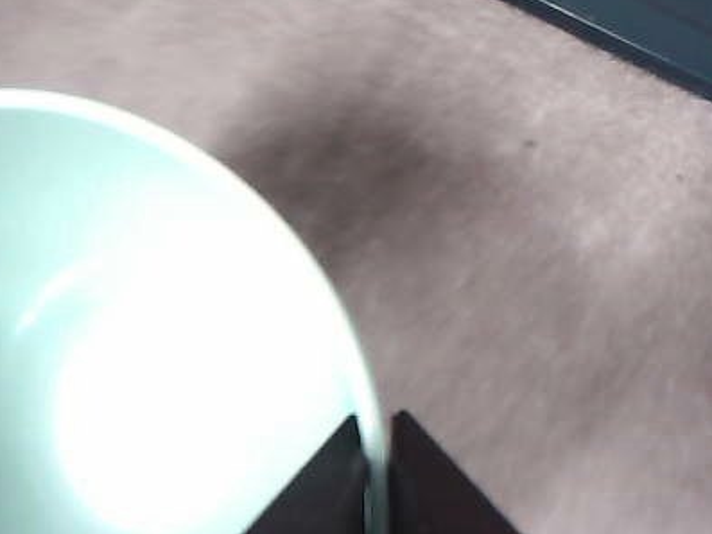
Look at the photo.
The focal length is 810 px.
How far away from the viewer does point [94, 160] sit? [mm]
135

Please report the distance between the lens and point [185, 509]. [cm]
16.6

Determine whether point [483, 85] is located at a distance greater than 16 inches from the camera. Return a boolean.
False

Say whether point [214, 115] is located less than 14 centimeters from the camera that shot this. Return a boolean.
False

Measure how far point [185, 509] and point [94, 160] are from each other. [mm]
75

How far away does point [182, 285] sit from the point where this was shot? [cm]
16.6

